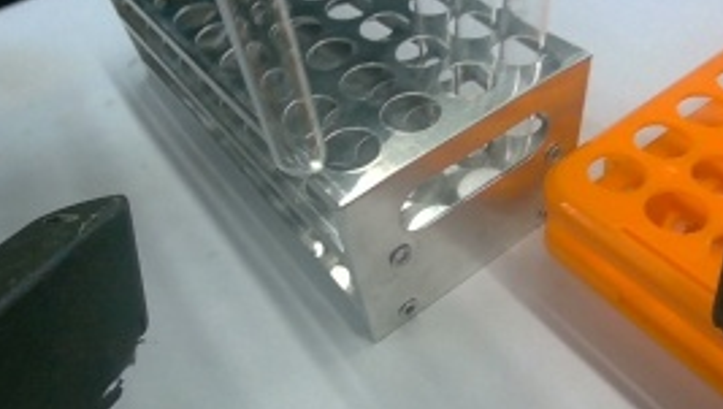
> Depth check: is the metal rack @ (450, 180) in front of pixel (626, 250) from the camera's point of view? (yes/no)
No
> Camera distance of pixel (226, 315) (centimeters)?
23.3 centimetres
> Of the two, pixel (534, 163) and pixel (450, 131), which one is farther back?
Pixel (534, 163)
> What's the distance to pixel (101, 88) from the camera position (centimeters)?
35.9 centimetres
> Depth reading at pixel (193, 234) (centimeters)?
26.6 centimetres
